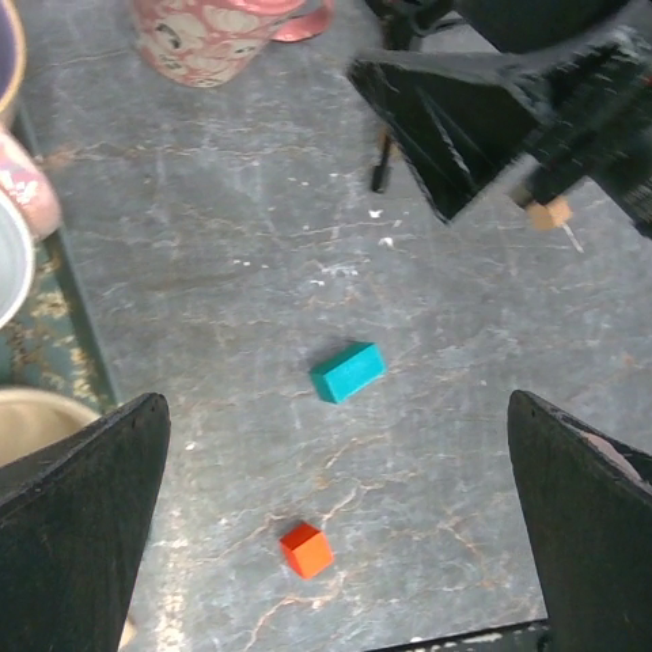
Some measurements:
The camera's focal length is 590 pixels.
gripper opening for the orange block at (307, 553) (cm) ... 3.1
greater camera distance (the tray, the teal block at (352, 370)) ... teal block
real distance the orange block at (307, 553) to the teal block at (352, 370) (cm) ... 13.4
